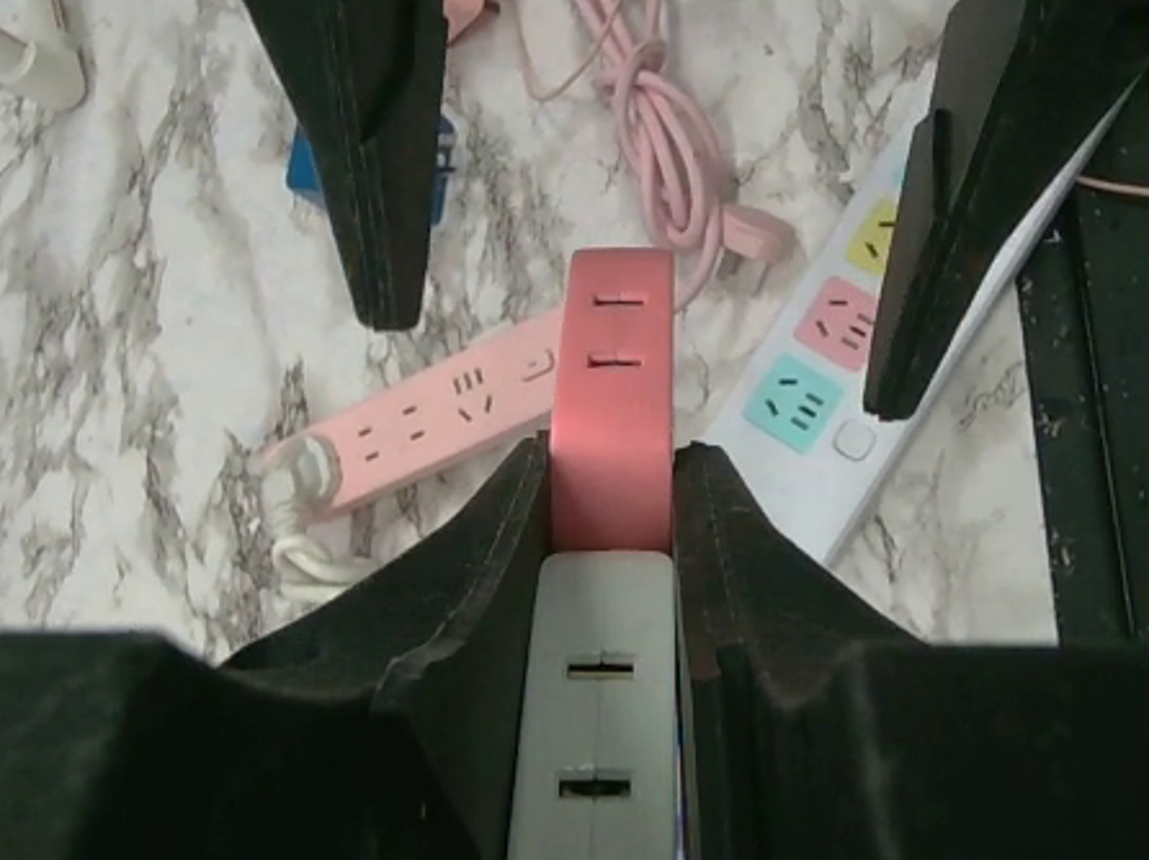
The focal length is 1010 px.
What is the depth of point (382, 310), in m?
0.17
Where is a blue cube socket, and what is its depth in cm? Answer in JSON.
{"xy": [797, 397], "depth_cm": 44.5}
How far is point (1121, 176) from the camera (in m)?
0.46
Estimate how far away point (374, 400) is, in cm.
49.1
